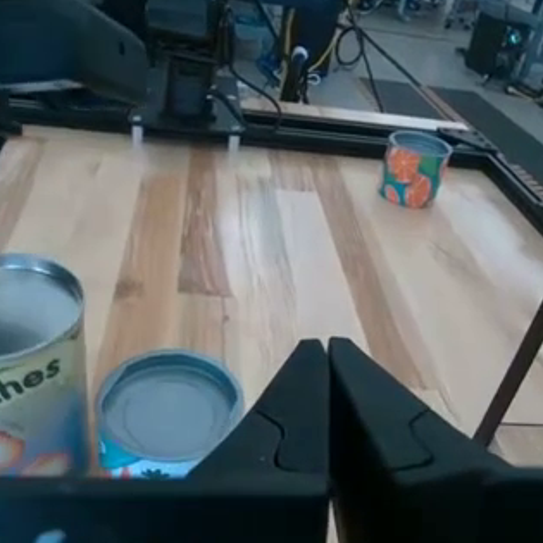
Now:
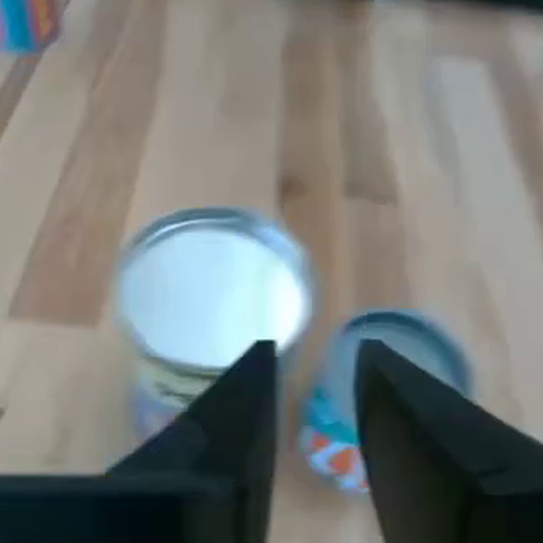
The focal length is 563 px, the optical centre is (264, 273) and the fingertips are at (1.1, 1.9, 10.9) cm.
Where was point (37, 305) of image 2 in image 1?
out of view
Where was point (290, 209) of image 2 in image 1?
[124, 304]
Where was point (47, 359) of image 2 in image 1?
out of view
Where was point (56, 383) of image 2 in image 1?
out of view
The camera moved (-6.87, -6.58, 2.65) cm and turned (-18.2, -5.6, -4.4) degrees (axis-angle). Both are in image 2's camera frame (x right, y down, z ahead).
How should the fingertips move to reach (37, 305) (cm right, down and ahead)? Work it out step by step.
In image 1: out of view, so can't triangulate
Estimated depth: about 28.1 cm
Right of the camera: about -11.5 cm
Down from the camera: about 1.6 cm
From the fingertips = (right, down, depth) - fingertips = (-11.5, 1.6, 28.1) - (1.1, 1.9, 10.9) = (-12.6, -0.3, 17.2) cm
Between the fingers? no
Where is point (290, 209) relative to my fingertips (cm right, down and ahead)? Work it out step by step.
In image 1: (124, 304)
Lens distortion: small
Without the rotation = (124, 304) rotated by (18.2, 5.6, 4.4) degrees = (183, 114)
Parallax in x = 183 - 290 = -107 px
Pixels from centre = 183 - 264 = -81 px
Depth = (focal length * move right - pixels from centre * move ahead) / parallax = (563 * (-6.87) - (-81) * 2.65) / (-107) = (-3867.81 - (-214.65)) / (-107) = -3653.16 / (-107) = 34.1 cm
Right of the camera = (x - centre x) * depth / focal length = (290 - 264) * 34.1 / 563 = 1.6 cm
Down from the camera = (y - centre y) * depth / focal length = (209 - 273) * 34.1 / 563 = -3.9 cm
From the fingertips = (right, down, depth) - fingertips = (1.6, -3.9, 34.1) - (1.1, 1.9, 10.9) = (0.5, -5.8, 23.2) cm
Between the fingers? no
